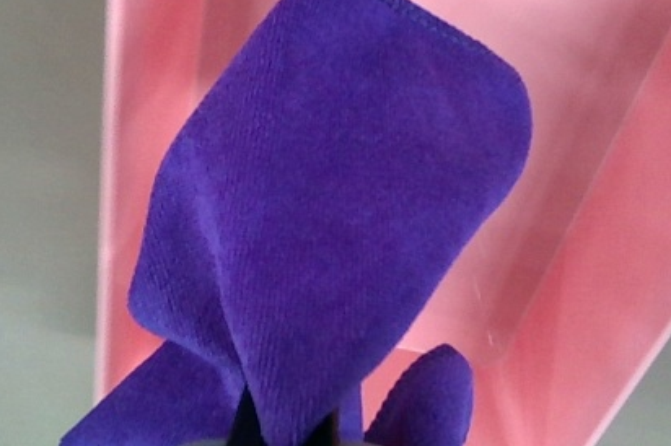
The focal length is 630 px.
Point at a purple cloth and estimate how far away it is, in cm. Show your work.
Pixel: (352, 148)
Endpoints: (155, 181), (402, 332)
Size in pixels = sqrt((402 - 155)^2 + (332 - 181)^2) = 289 px
True size: about 6.8 cm
Depth = focal length * true size / size in pixels = 630 * 6.8 / 289 = 14.8 cm
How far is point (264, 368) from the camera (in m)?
0.129
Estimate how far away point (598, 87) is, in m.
0.312
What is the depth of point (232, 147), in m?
0.146
